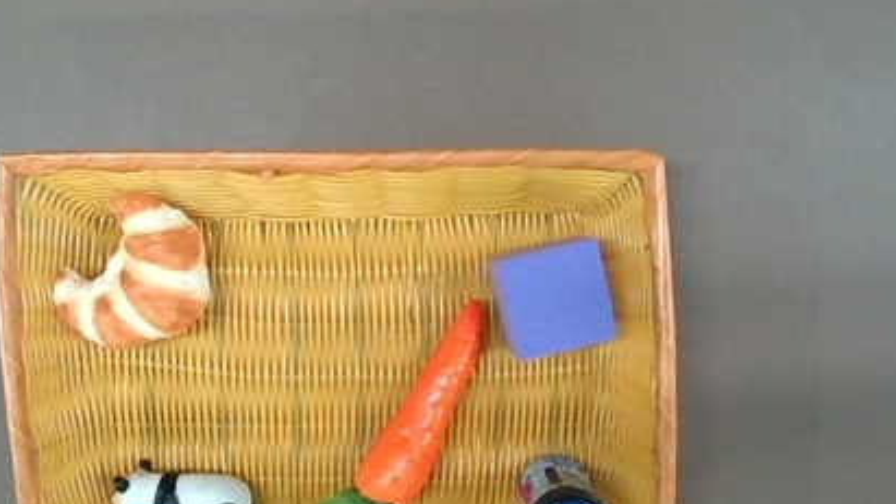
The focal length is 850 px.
- Lit by the same flash from equal distance, which of the basket seen at x=347, y=256 or the purple block seen at x=550, y=289 would block less of the light?
- The purple block.
- In a mirror-image copy of this picture, where would the purple block seen at x=550, y=289 be relative to the croissant seen at x=149, y=295: left or right?
- Left.
- Suppose the purple block seen at x=550, y=289 is dragged straight away from the croissant seen at x=149, y=295. Which way does it move in the camera's view, left or right?
- Right.
- Holding which one near the lens would let the robot see less of the scene, the basket seen at x=347, y=256 or the purple block seen at x=550, y=289?
- The basket.
